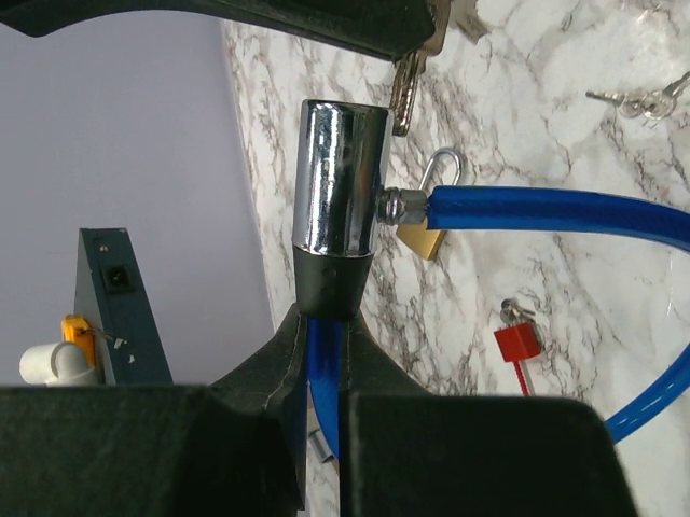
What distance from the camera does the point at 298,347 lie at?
0.105m

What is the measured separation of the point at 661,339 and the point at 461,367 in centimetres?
18.8

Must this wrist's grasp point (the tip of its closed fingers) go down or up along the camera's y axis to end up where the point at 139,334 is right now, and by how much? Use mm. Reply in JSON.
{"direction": "down", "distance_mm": 44}

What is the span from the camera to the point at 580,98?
0.331 metres

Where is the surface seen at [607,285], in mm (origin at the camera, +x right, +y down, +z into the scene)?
(204, 18, 329)

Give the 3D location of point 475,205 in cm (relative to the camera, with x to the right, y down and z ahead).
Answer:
(3.5, -1.6, 11.4)

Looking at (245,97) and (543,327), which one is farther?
(245,97)

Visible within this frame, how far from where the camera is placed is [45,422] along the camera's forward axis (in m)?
0.032

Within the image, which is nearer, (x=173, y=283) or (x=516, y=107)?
(x=516, y=107)

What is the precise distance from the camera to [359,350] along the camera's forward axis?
10.0cm

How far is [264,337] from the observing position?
78.3 centimetres

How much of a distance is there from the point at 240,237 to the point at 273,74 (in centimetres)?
29.2

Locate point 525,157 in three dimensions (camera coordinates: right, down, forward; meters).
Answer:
(0.157, -0.094, 0.371)

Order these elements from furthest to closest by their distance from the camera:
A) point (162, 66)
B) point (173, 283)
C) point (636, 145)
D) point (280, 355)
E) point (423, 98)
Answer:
point (162, 66)
point (173, 283)
point (423, 98)
point (636, 145)
point (280, 355)

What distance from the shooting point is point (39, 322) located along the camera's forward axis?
1.920 ft

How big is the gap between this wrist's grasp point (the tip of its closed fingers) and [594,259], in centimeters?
27.5

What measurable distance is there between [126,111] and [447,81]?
0.559 metres

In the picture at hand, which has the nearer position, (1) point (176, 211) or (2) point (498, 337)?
(2) point (498, 337)

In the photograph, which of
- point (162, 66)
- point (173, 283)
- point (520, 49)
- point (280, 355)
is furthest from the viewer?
point (162, 66)

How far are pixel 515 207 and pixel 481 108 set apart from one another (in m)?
0.327

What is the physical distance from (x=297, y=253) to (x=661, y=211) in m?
0.106

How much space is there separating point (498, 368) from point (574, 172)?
19.5 centimetres

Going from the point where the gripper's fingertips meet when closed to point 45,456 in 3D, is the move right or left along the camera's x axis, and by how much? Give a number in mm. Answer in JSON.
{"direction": "left", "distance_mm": 16}

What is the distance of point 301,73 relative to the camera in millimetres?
633

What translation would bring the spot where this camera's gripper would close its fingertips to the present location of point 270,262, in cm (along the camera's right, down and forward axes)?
(-13.5, -2.1, 61.8)

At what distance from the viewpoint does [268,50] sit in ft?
2.301

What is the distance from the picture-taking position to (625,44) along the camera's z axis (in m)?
0.304
